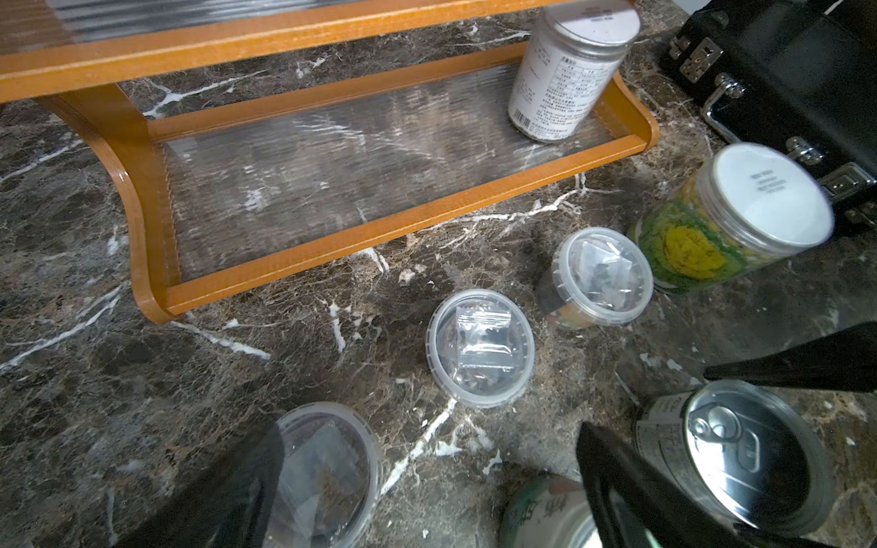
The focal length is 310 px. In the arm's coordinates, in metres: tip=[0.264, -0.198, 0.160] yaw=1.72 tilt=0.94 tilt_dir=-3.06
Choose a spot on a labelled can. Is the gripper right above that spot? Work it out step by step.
Labelled can: at (726, 438)
Spot straight below the gripper: (412, 435)
Offset right in the picture ≈ 0.184 m
Offset up in the picture ≈ -0.002 m
Picture right, in the arm's axes = (cos(yaw), sin(yaw)) = (cos(1.72), sin(1.72)) = (-0.149, 0.989)
Picture up, in the arm's axes = (-sin(yaw), cos(yaw)) = (-0.989, -0.149)
Move = offset right × picture right + offset up × picture up = 0.184 × (-0.149, 0.989) + (-0.002) × (-0.989, -0.149) = (-0.025, 0.182) m
Goal = tip + move = (0.264, -0.198) + (-0.025, 0.182) = (0.239, -0.016) m
Length of the move = √((-0.025)² + 0.182²) = 0.184 m
Lined up (within 0.02 m)? 0.184 ≥ 0.02, so no
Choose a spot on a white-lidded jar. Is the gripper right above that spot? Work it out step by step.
White-lidded jar: at (583, 37)
Spot straight below the gripper: (412, 435)
Offset right in the picture ≈ 0.122 m
Offset up in the picture ≈ 0.258 m
Picture right, in the arm's axes = (cos(yaw), sin(yaw)) = (cos(1.72), sin(1.72)) = (-0.149, 0.989)
Picture up, in the arm's axes = (-sin(yaw), cos(yaw)) = (-0.989, -0.149)
Move = offset right × picture right + offset up × picture up = 0.122 × (-0.149, 0.989) + 0.258 × (-0.989, -0.149) = (-0.273, 0.082) m
Goal = tip + move = (0.264, -0.198) + (-0.273, 0.082) = (-0.009, -0.116) m
Length of the move = √((-0.273)² + 0.082²) = 0.285 m
Lined up (within 0.02 m)? 0.285 ≥ 0.02, so no
